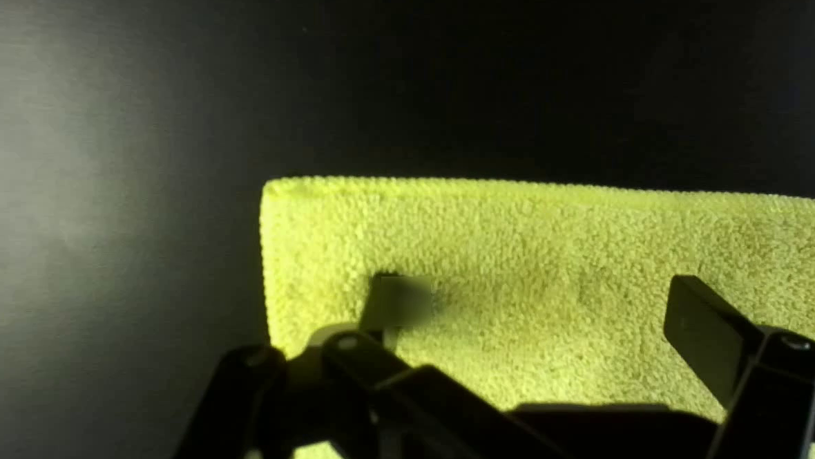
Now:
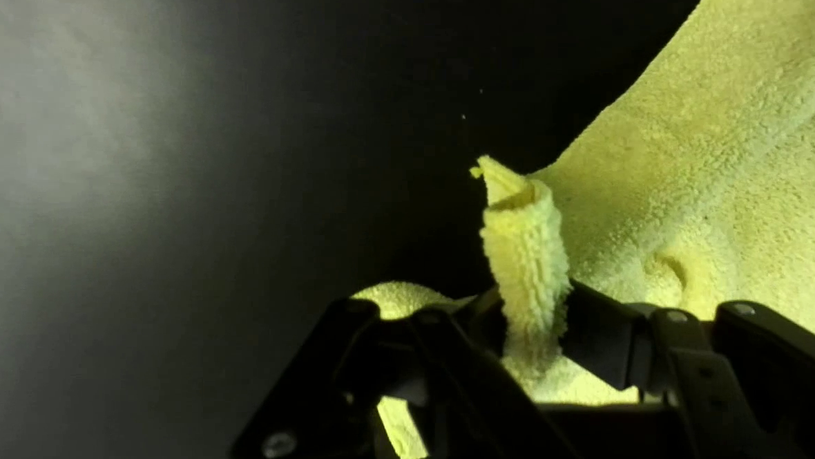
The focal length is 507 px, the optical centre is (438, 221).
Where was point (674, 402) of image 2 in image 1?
on the gripper
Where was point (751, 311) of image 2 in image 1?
moved
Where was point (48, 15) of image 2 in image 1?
out of view
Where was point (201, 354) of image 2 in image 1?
out of view
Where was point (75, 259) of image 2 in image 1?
out of view
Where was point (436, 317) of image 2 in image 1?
on the gripper
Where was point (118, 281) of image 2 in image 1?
out of view
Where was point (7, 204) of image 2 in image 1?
out of view
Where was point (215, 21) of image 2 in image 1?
[125, 380]
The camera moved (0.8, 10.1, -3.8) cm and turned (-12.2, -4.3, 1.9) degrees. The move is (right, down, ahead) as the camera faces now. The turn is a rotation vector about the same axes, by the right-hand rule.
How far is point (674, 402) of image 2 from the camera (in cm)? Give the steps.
Same point in image 1: it moves with the camera, so can't triangulate
Depth by eye ≈ 9.0 cm
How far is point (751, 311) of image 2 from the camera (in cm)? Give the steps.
Same point in image 1: it moved, so can't triangulate
Depth by eye ≈ 12.7 cm
